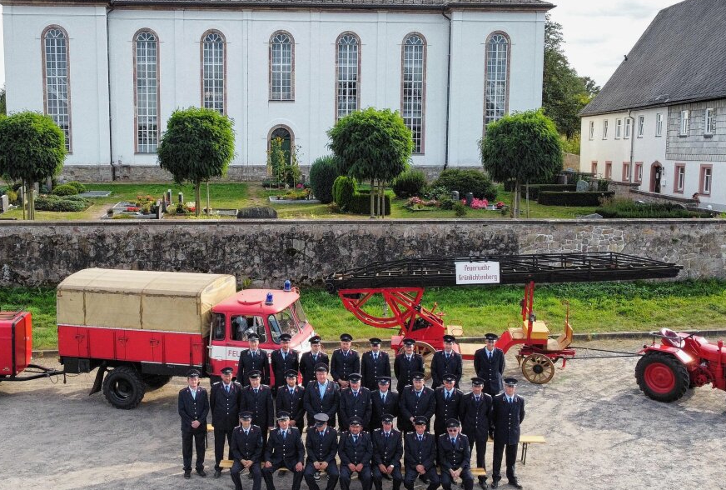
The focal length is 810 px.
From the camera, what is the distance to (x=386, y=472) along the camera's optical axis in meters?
10.3

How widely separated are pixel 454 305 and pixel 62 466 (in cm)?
1111

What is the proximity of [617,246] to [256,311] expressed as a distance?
12.4 meters

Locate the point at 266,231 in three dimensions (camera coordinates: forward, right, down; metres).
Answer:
(21.22, -2.55, -0.36)

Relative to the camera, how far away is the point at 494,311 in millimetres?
19881

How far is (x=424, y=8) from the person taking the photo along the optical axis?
147ft

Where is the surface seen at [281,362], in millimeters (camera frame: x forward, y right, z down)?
(12585, -1270, 1830)

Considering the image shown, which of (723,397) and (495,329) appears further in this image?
(495,329)

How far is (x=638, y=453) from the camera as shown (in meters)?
11.8

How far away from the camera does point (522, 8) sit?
1755 inches

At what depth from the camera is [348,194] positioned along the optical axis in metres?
34.2

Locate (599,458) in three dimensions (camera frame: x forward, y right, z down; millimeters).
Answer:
(11639, 3415, 3090)

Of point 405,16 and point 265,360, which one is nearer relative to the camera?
point 265,360

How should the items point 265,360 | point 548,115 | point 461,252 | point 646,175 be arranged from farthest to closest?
point 548,115, point 646,175, point 461,252, point 265,360

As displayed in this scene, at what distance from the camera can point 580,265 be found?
1734 cm

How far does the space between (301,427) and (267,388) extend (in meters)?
1.07

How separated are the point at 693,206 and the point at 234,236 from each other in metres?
22.3

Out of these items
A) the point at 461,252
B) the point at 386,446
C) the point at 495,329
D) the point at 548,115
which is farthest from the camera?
the point at 548,115

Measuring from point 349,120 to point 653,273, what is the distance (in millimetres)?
17163

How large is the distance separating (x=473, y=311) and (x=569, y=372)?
4334 millimetres

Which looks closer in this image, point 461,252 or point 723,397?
point 723,397

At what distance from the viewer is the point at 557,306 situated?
20.3m

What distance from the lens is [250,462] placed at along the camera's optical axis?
10319 millimetres
